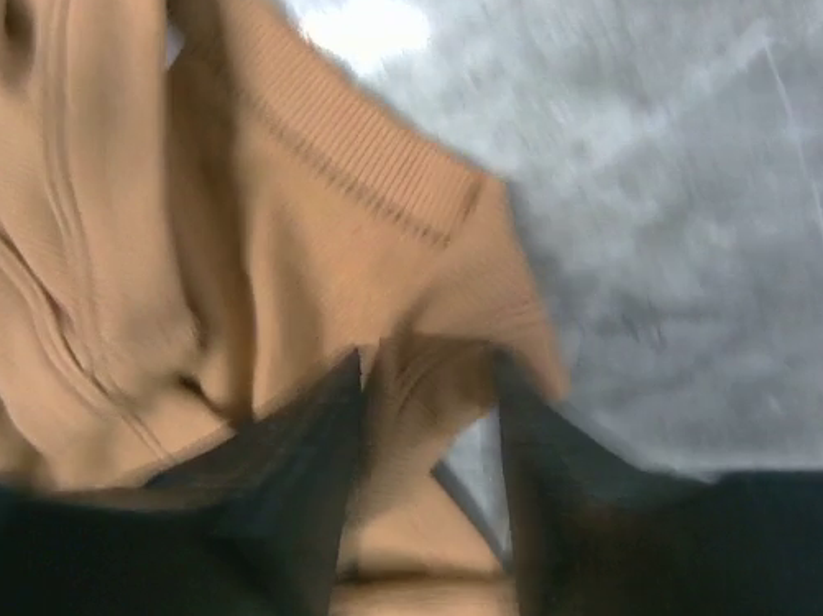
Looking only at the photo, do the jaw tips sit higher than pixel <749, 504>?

Yes.

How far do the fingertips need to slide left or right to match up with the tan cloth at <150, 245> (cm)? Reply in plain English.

The left-right offset of the tan cloth at <150, 245> with respect to the end effector is 6.2 cm left.

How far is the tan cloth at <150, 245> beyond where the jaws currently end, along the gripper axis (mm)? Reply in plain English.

The remaining forward travel before the fingers are even with the tan cloth at <150, 245> is 17 mm.

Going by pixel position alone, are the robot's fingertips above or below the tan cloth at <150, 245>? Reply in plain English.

In the photo, the robot's fingertips are below the tan cloth at <150, 245>.

